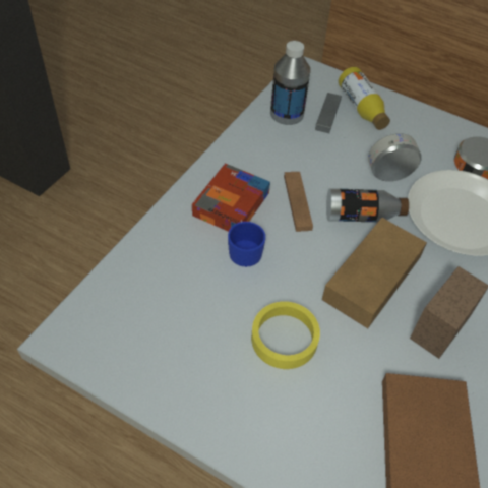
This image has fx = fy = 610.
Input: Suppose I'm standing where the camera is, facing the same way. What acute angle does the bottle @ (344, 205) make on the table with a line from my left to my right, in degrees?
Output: 0°
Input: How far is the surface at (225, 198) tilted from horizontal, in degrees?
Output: 0°
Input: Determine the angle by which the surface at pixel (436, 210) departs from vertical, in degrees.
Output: 90°
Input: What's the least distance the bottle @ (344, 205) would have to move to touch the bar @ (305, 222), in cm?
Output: 2.7cm
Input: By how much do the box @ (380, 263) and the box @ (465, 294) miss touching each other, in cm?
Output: 5.4cm
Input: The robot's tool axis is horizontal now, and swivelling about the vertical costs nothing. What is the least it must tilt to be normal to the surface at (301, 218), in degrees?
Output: 89°
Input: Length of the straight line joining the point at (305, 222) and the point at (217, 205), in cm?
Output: 14.2cm
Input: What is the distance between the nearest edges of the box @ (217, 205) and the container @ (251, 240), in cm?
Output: 0.7cm
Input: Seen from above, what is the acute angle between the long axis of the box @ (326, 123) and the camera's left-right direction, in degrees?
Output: 73°
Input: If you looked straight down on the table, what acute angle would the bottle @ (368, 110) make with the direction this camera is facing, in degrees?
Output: 23°
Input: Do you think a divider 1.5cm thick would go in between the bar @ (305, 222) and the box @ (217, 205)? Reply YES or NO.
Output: YES
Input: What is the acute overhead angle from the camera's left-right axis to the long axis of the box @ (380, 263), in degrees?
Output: 52°
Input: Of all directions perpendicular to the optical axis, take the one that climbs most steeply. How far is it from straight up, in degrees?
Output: 52°
